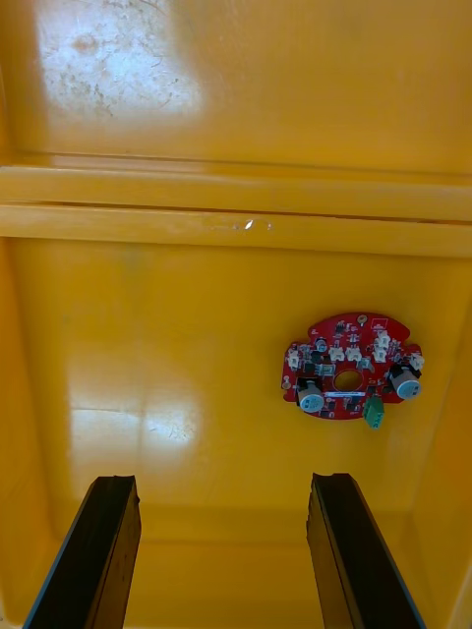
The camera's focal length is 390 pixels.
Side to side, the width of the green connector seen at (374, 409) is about 13 mm.
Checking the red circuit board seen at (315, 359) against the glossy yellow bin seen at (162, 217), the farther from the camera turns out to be the red circuit board.
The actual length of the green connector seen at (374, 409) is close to 21 mm.
